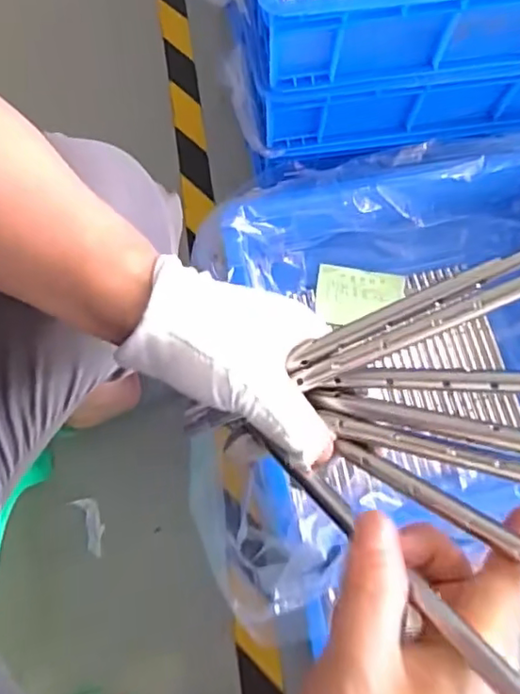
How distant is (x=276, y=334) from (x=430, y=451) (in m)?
0.08

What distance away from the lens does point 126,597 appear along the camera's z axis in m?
0.70

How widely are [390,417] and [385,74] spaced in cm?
33.2

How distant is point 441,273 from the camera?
64.8cm

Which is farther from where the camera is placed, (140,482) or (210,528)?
(140,482)

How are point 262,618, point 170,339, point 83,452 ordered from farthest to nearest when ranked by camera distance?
point 83,452 → point 262,618 → point 170,339

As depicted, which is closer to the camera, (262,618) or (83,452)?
(262,618)

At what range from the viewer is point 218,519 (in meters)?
0.58

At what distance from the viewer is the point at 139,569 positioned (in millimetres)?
705

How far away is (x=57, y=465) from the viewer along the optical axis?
0.71 meters

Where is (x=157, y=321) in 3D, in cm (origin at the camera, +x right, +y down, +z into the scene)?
(-4.4, -1.5, 25.5)

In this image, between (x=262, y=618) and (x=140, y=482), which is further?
(x=140, y=482)

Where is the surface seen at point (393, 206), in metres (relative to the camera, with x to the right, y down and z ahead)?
(0.135, -0.148, 0.562)

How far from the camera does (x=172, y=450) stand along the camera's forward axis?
2.378ft

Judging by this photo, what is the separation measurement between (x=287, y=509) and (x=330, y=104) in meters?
0.35

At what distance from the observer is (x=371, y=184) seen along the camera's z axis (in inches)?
21.62

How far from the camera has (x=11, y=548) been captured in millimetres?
692

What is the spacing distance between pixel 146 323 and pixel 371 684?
0.15 meters

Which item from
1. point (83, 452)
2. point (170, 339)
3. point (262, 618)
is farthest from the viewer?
point (83, 452)

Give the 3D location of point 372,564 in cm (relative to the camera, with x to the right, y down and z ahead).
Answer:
(4.0, 7.0, 22.7)

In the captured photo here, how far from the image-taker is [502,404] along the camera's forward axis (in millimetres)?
618

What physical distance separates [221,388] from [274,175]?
38.4cm

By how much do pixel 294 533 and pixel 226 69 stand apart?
1.448 feet
